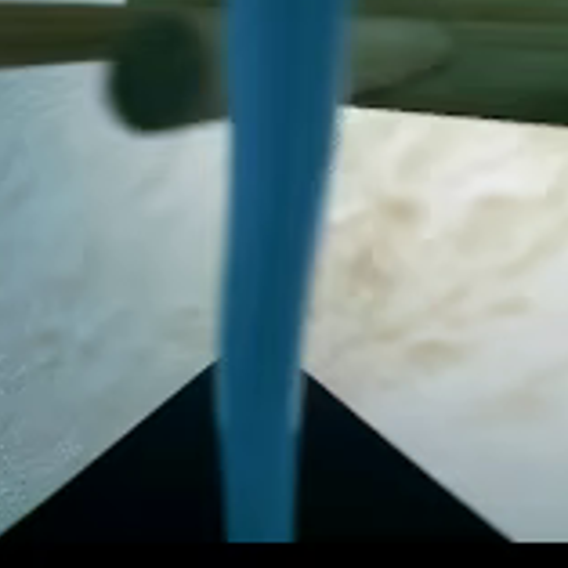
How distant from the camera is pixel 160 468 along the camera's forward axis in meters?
0.110

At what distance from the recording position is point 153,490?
0.356ft

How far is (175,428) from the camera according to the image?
4.84 inches

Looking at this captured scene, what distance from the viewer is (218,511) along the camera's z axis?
9.9 cm

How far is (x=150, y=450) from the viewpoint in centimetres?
11.7
